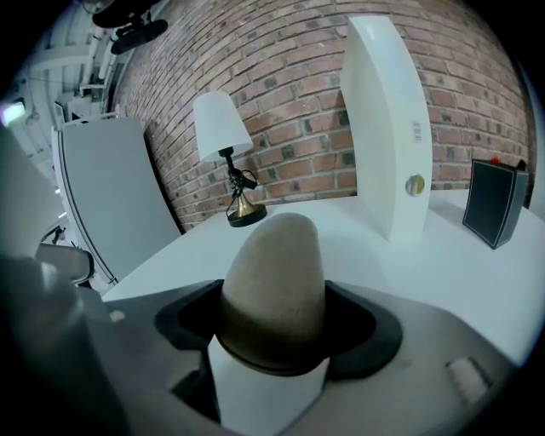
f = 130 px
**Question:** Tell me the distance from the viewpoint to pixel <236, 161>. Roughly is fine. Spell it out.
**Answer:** Forty-seven centimetres.

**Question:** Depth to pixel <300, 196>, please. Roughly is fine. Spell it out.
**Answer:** Forty-four centimetres.

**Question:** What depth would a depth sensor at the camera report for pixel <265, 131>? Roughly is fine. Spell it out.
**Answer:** Thirty-eight centimetres.

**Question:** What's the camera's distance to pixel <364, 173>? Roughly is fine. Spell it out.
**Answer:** Twenty-six centimetres.

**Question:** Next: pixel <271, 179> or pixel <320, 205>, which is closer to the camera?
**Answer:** Pixel <320, 205>.

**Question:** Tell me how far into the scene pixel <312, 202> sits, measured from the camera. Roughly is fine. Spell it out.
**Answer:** Forty centimetres.

